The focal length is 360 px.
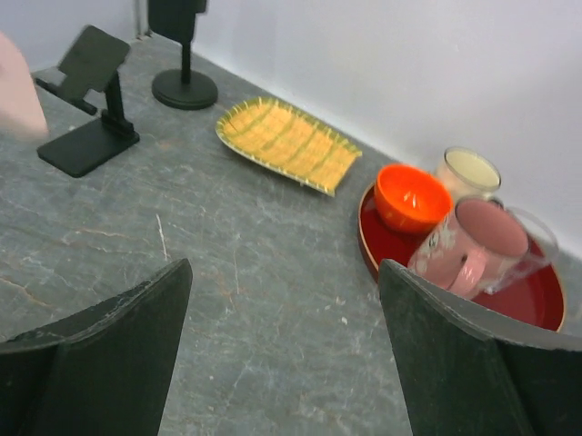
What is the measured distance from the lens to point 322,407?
332 millimetres

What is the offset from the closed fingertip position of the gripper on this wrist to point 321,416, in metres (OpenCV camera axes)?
(0.031, 0.163, 0.178)

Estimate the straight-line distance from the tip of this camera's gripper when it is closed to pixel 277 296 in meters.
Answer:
0.260

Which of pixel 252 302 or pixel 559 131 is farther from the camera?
pixel 559 131

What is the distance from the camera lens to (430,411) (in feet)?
0.317

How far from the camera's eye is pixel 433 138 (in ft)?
2.046

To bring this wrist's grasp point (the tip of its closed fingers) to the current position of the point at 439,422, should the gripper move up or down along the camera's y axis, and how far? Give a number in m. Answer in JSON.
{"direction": "down", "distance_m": 0.032}

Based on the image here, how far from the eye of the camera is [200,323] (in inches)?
14.08

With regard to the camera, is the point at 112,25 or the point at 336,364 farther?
the point at 112,25

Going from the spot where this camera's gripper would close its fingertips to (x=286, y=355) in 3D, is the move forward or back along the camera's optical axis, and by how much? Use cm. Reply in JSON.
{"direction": "forward", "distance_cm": 20.8}

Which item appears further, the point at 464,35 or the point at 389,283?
the point at 464,35

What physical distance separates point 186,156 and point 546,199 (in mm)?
585

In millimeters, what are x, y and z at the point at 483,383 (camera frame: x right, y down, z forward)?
(38, 33, 70)

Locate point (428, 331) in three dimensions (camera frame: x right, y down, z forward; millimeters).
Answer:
(38, 31, 97)

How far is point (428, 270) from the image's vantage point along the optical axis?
1.357 ft

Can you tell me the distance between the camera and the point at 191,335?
13.66 inches

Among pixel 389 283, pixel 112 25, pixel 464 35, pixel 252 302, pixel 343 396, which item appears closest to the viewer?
pixel 389 283

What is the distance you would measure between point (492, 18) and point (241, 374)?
1.844 feet

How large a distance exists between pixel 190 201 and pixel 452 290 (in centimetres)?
32.4

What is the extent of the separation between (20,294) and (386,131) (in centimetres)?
59.1

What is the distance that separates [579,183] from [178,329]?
2.152 feet

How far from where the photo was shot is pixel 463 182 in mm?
488

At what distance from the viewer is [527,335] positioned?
71mm

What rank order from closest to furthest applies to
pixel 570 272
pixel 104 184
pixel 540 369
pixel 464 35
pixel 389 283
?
pixel 540 369 → pixel 389 283 → pixel 104 184 → pixel 464 35 → pixel 570 272

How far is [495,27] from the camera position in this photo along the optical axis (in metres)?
0.496

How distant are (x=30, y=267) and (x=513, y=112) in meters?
0.668

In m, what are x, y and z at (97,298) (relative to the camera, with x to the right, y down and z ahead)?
(-0.190, 0.079, 0.349)
